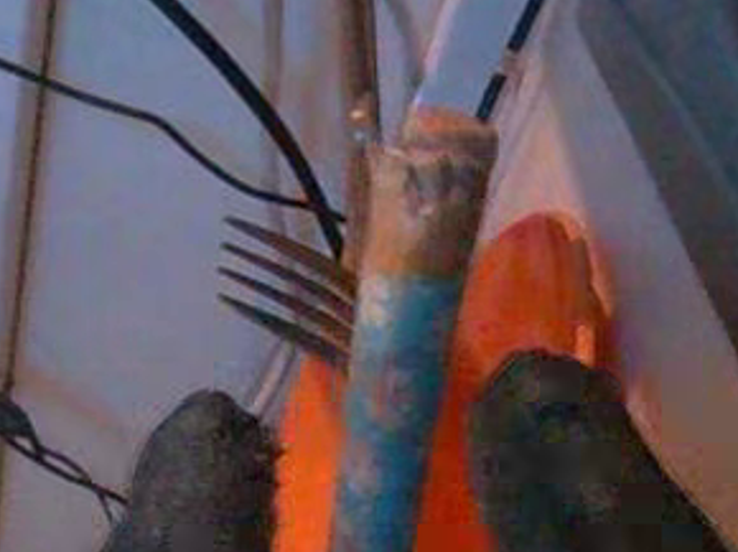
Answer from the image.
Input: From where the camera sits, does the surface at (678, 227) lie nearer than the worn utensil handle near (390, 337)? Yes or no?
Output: No.
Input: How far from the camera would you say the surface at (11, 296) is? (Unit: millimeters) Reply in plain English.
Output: Looking through the camera, the surface at (11, 296) is about 502 millimeters away.
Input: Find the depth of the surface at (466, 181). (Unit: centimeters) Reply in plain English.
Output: Measured from the camera, the surface at (466, 181) is 8.6 centimeters away.
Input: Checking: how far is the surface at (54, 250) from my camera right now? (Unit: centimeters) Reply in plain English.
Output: Relative to the camera, the surface at (54, 250) sits at a depth of 49.6 centimeters.
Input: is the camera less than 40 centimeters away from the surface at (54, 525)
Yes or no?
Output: No.
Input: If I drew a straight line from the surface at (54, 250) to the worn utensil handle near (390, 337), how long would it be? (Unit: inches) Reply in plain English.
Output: A straight line from the surface at (54, 250) to the worn utensil handle near (390, 337) would be 17.2 inches long.
